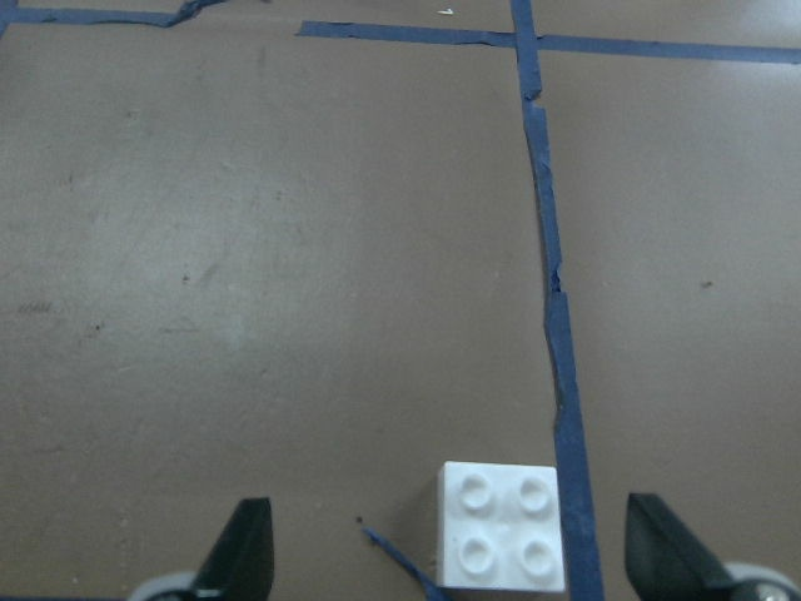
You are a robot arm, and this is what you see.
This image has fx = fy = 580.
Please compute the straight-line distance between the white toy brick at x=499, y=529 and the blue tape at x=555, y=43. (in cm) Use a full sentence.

A string stretched from the white toy brick at x=499, y=529 to the blue tape at x=555, y=43 would measure 22.2 cm.

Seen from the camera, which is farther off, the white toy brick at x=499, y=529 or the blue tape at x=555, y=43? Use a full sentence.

Seen from the camera, of the white toy brick at x=499, y=529 and the blue tape at x=555, y=43 the further one is the blue tape.

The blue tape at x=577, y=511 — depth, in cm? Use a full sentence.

The blue tape at x=577, y=511 sits 18.1 cm from the camera.

